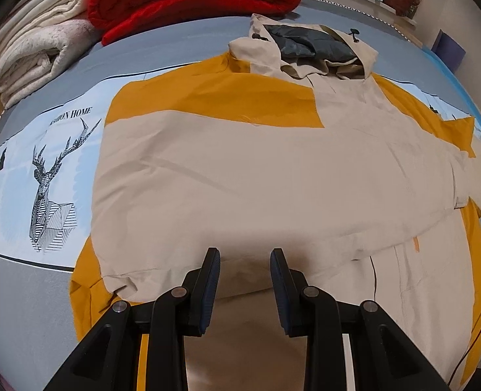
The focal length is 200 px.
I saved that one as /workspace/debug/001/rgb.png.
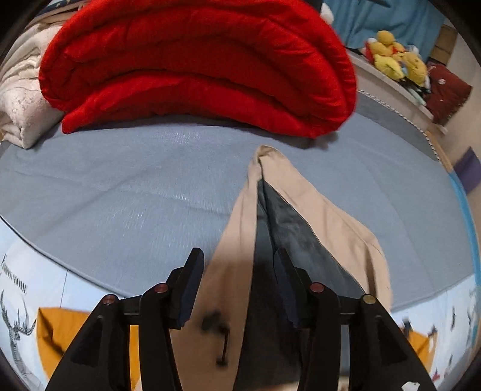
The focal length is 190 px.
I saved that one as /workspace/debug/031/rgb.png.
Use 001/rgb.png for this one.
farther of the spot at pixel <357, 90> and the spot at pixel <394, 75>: The spot at pixel <394, 75>.
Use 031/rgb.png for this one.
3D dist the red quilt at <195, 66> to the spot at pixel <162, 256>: 266 millimeters.
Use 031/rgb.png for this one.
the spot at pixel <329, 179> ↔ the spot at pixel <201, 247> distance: 217 millimeters.
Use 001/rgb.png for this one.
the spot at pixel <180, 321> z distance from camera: 65 millimeters.
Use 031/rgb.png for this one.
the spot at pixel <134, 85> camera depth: 222 millimeters.
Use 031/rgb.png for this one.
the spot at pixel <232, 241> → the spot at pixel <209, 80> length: 239 millimeters.
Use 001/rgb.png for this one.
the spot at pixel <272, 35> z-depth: 273 millimeters.
